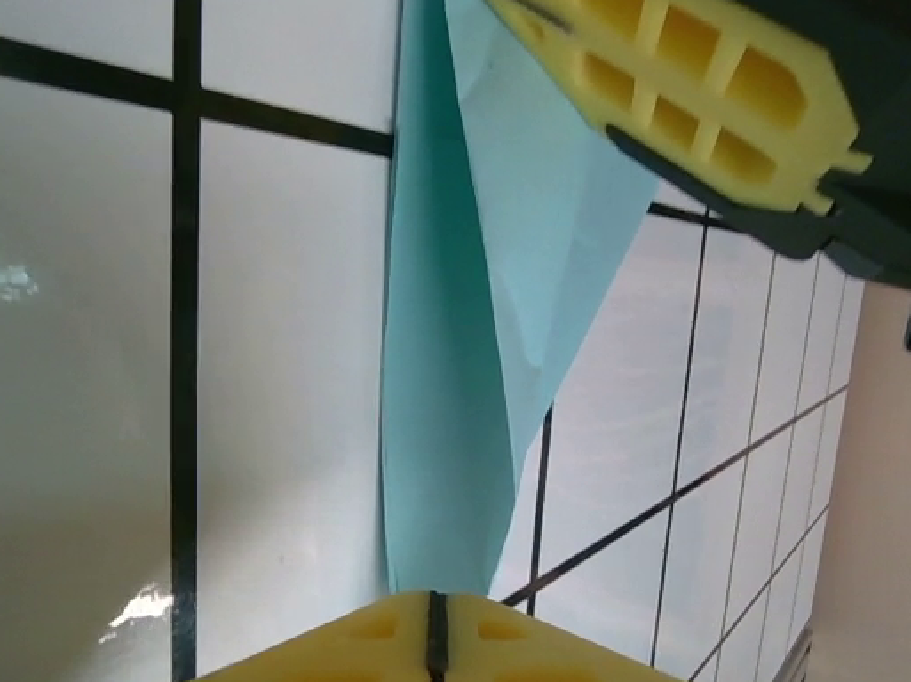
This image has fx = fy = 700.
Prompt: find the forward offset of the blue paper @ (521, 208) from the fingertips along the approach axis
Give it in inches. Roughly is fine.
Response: Approximately 3 in.

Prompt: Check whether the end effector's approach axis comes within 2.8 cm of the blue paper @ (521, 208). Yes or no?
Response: No.

